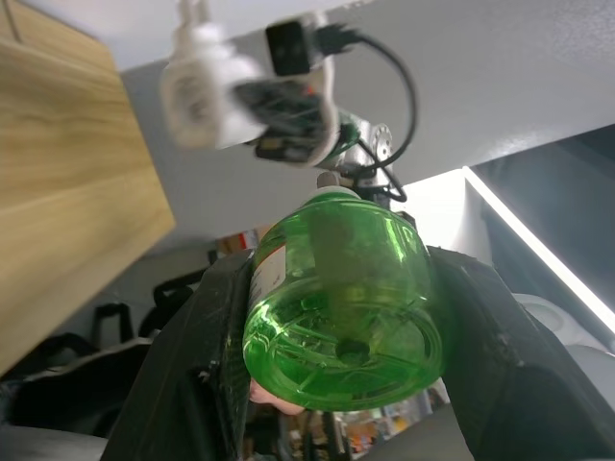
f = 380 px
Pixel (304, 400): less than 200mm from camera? yes
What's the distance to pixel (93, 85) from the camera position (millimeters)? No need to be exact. Approximately 453mm.
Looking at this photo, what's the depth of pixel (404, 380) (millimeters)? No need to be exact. About 81mm from the camera.
